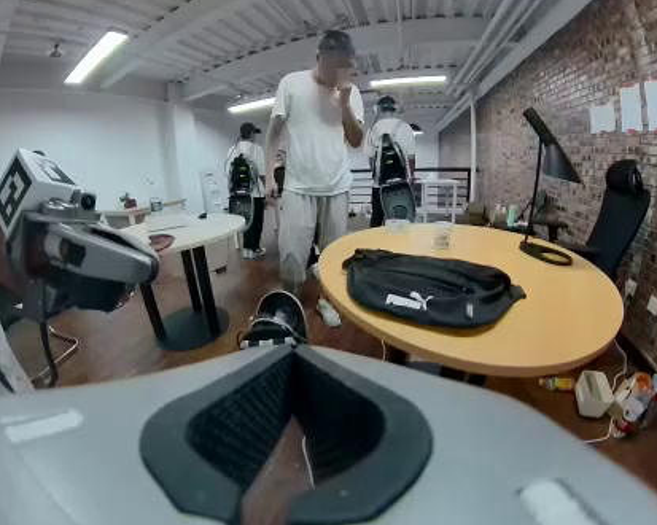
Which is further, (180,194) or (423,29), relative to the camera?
(180,194)

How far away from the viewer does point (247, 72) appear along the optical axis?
297.7 cm

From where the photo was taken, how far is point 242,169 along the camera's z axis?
2.349 meters

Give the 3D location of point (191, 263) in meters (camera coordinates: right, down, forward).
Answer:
(-1.000, 0.025, 1.599)

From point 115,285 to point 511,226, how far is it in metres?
3.129

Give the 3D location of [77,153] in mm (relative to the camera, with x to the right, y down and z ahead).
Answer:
(-3544, -1457, 2094)

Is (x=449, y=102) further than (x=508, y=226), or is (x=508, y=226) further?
(x=449, y=102)

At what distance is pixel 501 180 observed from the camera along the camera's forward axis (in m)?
3.331

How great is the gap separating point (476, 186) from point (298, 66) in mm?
4110

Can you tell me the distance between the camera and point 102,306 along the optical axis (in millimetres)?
175

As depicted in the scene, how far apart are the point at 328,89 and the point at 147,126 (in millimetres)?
4007

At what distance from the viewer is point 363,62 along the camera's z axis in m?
3.436

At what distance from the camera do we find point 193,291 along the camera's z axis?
1.682m

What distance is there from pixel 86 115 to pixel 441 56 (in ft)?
19.284

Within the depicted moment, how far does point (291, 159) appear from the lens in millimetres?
1294

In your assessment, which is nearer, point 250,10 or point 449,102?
point 250,10

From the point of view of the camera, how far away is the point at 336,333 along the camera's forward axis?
1.611 metres

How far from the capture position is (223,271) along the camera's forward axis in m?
2.529

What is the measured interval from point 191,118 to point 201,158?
856mm

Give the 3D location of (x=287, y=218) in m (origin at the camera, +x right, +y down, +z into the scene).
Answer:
(-0.247, -0.263, 1.414)

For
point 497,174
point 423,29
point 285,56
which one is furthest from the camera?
point 497,174

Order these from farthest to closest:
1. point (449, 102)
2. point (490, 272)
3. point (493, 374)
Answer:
point (449, 102)
point (490, 272)
point (493, 374)

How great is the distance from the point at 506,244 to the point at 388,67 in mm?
4543
